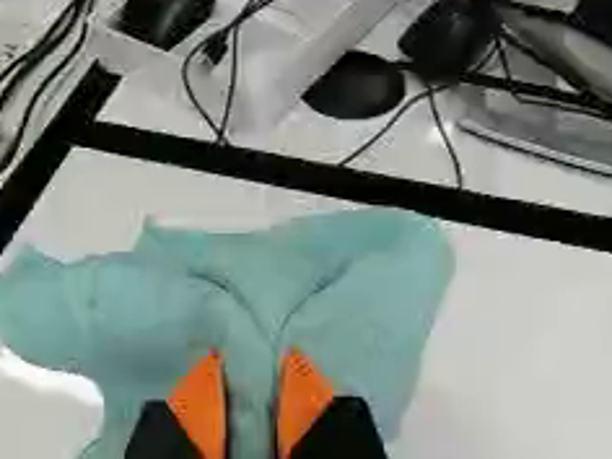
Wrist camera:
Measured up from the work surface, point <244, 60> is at 4 cm.
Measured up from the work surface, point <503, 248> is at 0 cm.
